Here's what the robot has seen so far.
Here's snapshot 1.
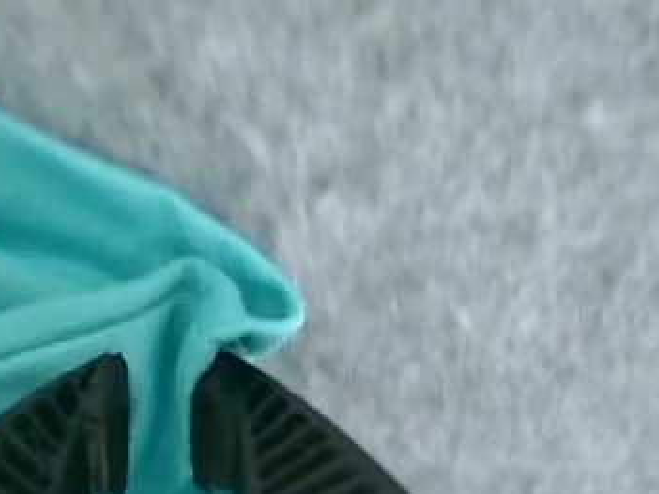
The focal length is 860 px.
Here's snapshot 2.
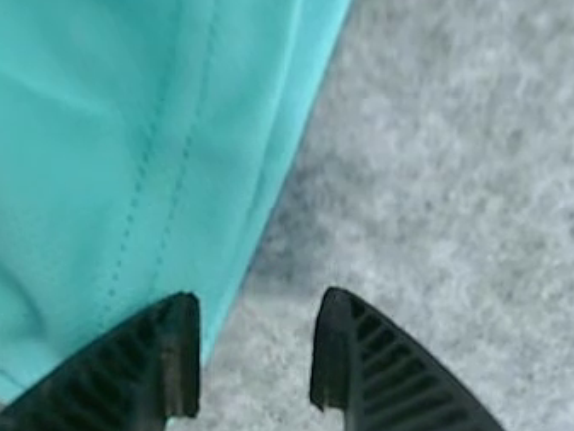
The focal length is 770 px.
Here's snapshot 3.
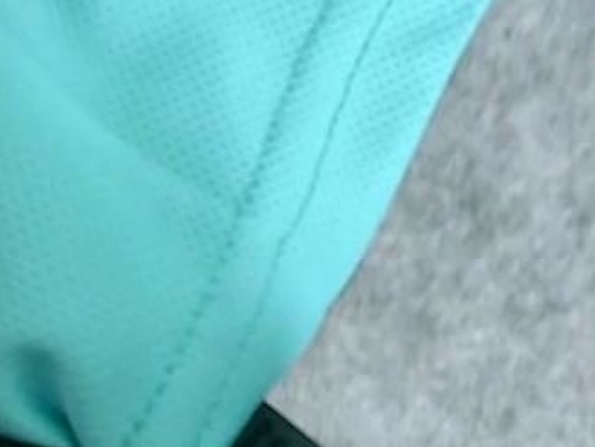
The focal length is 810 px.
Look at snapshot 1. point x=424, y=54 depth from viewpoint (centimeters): 13.8
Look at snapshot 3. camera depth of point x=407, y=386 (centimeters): 13.8
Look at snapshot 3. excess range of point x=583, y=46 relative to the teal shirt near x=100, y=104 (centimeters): 2.6
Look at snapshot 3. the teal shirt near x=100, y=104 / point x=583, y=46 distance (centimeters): 7.8
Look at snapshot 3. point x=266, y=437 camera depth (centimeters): 10.8
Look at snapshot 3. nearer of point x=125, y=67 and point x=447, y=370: point x=125, y=67
